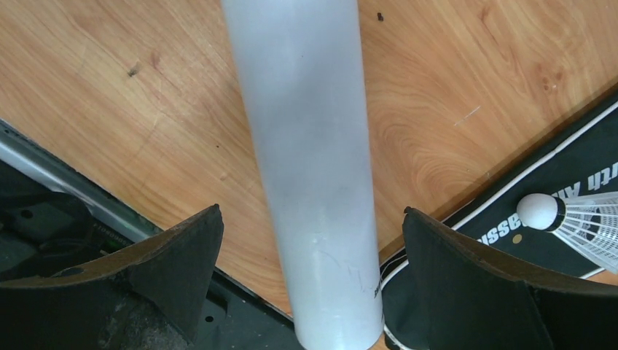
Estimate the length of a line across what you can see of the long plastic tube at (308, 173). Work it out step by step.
Real size ≈ 6.0 cm
Edges: (261, 177), (371, 168)
Apparent size = √((371 − 261)² + (177 − 168)²) = 110 px
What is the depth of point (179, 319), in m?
0.103
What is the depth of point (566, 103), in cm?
23.4
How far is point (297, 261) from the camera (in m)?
0.179
